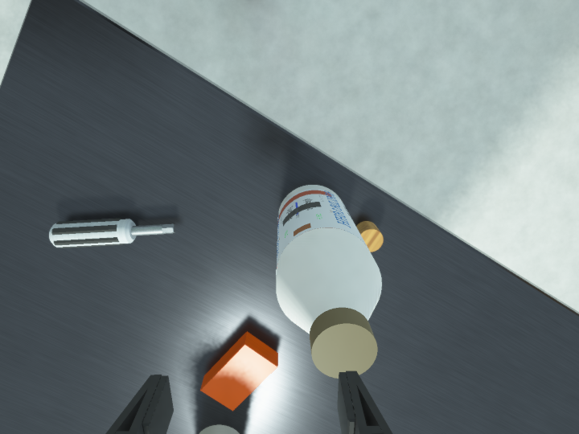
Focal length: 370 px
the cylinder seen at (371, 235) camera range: 13.1 inches
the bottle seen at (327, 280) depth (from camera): 7.6 inches
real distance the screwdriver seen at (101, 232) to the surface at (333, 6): 39.0 inches
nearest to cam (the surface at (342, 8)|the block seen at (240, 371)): the block seen at (240, 371)
